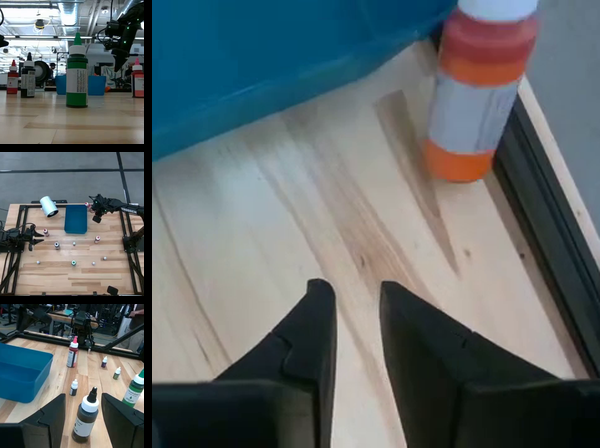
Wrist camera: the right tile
Q1. Estimate the distance from the fingertips to the orange bottle at [480, 90]. Answer in inches. Leave out the unit.
A1. 4.7

